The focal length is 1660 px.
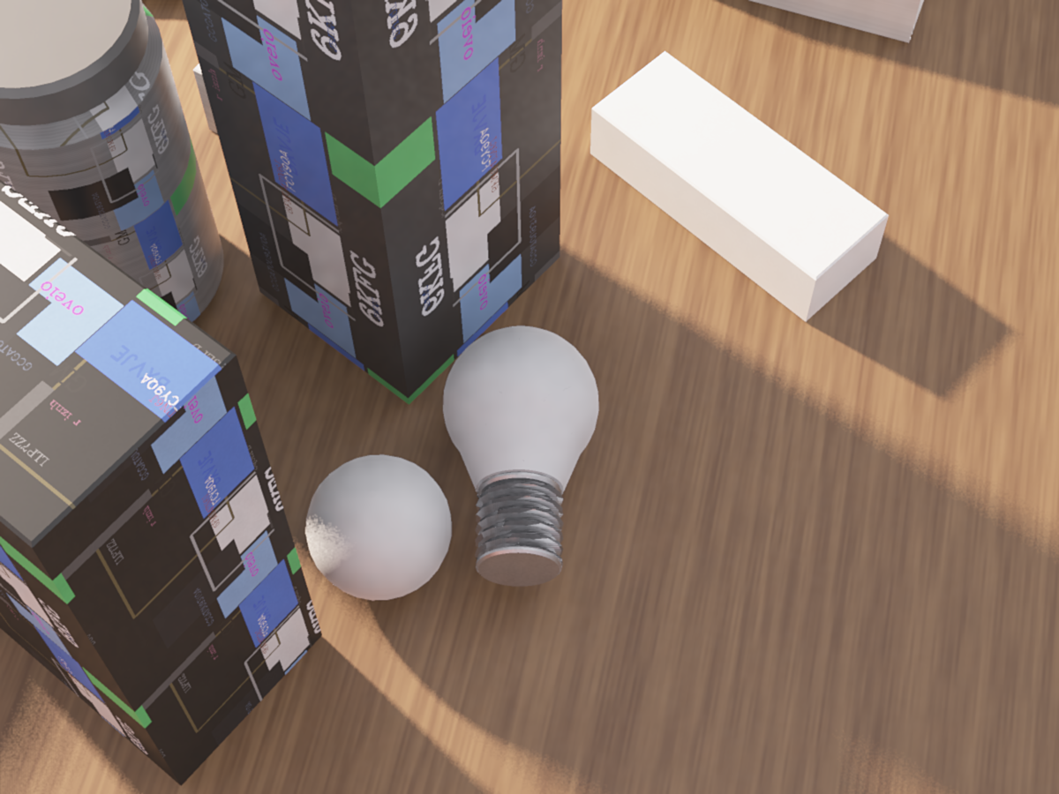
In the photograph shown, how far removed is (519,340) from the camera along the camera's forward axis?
495mm

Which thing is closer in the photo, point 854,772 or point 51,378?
point 51,378

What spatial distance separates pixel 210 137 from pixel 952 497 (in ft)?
0.937

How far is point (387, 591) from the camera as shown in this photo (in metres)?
0.480

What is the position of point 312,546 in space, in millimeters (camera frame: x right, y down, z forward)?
(-63, 43, 482)

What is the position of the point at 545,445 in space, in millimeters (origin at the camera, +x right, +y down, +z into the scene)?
(5, 14, 487)

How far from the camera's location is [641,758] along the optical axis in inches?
18.80

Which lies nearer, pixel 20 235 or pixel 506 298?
pixel 20 235

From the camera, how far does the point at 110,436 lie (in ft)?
1.146

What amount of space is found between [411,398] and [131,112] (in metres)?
0.131

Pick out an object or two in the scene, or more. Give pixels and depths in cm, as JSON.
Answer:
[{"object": "bulb", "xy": [520, 445], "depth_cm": 48.5}, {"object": "ball", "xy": [379, 527], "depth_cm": 47.0}]

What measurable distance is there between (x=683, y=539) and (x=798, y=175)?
130 mm

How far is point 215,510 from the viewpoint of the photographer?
15.51 inches

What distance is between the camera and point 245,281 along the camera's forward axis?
1.846 ft

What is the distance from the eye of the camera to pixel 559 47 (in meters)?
0.475

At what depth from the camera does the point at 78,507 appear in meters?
0.343

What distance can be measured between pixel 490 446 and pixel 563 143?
0.150m
